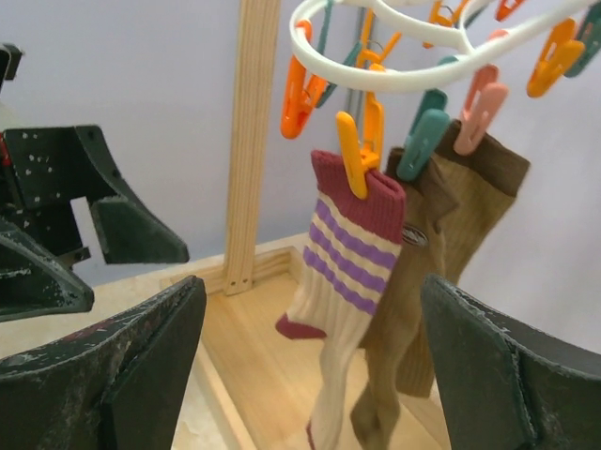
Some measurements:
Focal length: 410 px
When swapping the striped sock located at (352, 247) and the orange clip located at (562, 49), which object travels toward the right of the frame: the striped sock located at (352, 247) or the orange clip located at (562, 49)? the striped sock
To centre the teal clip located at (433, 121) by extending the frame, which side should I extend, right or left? right
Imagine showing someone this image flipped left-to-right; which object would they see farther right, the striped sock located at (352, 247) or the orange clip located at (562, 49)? the striped sock
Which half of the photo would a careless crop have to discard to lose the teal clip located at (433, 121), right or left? right
